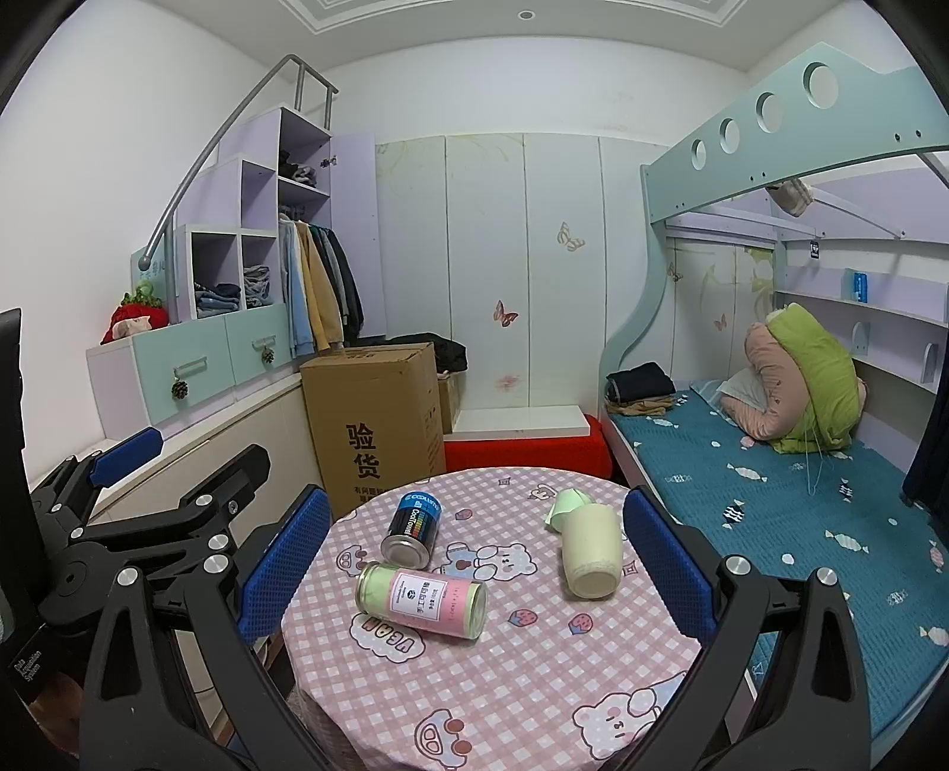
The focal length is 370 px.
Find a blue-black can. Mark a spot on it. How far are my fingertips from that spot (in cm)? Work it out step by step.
Where the fingertips would meet: at (476, 487), depth ≈ 12.9 cm
Blue-black can: at (413, 528), depth ≈ 44.4 cm
Forward = object depth - fingertip depth = 44.4 - 12.9 = 31.5 cm
Right of the fingertips ≈ -7.9 cm
Down from the fingertips ≈ 14.7 cm
Total distance = √(forward² + right² + down²) = √(31.5² + (-7.9)² + 14.7²) = 35.6 cm
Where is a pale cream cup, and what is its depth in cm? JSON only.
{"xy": [591, 551], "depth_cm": 37.2}
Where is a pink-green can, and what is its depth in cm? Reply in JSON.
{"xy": [422, 599], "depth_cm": 32.4}
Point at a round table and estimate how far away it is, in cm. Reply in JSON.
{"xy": [475, 671], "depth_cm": 28.7}
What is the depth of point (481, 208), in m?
1.689
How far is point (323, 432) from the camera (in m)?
1.288
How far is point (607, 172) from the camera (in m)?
1.568
